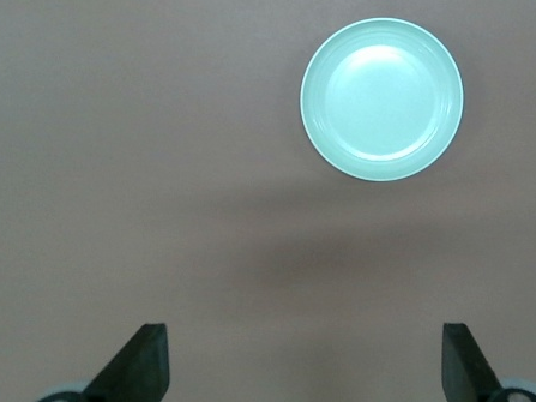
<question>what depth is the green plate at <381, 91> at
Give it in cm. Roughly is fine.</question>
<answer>58</answer>
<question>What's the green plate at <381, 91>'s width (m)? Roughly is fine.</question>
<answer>0.20</answer>
